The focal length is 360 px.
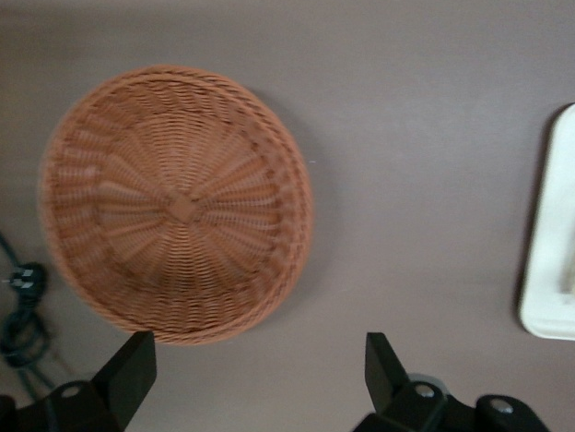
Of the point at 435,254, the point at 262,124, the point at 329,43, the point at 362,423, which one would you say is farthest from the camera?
the point at 435,254

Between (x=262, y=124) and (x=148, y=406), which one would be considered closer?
(x=262, y=124)

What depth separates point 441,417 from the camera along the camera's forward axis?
94 mm

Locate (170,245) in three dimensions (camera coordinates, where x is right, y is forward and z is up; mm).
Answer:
(-137, 417, -34)

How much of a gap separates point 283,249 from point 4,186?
1.163ft

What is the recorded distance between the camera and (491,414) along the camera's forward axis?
9.0cm

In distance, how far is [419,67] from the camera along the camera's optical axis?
38.1 cm

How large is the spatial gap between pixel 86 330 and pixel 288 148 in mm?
358

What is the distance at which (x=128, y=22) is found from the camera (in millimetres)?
397

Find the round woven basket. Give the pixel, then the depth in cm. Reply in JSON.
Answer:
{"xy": [177, 203], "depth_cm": 40.5}

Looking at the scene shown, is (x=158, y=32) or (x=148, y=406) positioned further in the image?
(x=148, y=406)

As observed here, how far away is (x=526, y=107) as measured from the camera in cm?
37.8

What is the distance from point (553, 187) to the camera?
38.7 cm

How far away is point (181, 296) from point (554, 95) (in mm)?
470

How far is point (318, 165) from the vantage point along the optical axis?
0.405 meters

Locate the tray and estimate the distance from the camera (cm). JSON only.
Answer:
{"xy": [555, 245], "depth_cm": 39.7}

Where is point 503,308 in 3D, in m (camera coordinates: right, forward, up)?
(0.255, 0.415, -0.109)

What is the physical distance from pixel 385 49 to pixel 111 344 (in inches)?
19.18

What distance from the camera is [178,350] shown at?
17.94 inches
